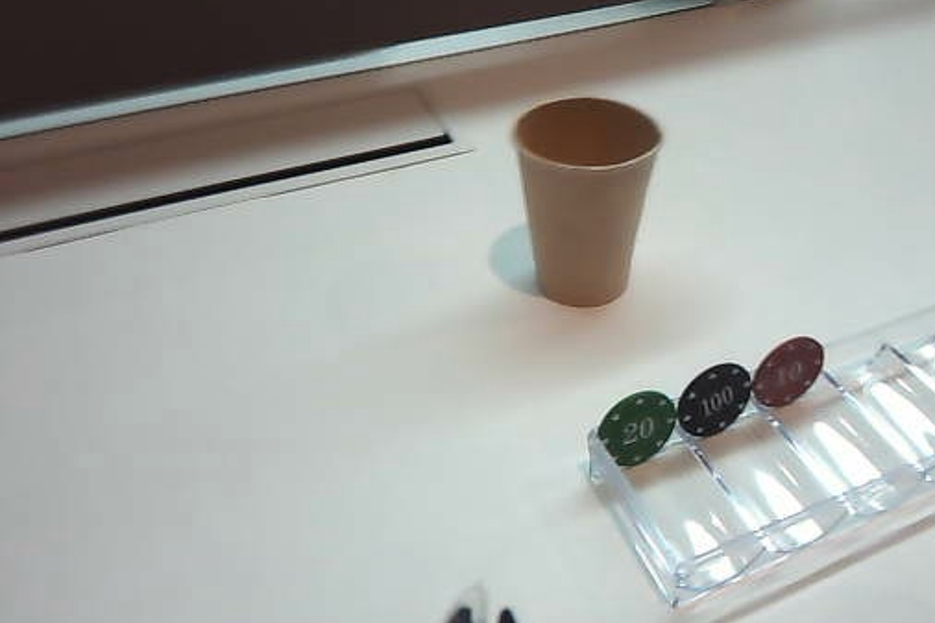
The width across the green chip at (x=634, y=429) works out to 3.3 cm.
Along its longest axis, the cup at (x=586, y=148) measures 10.7 cm.
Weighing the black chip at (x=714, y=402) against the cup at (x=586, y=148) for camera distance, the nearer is the black chip.
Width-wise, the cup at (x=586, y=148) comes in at 5.9 cm.
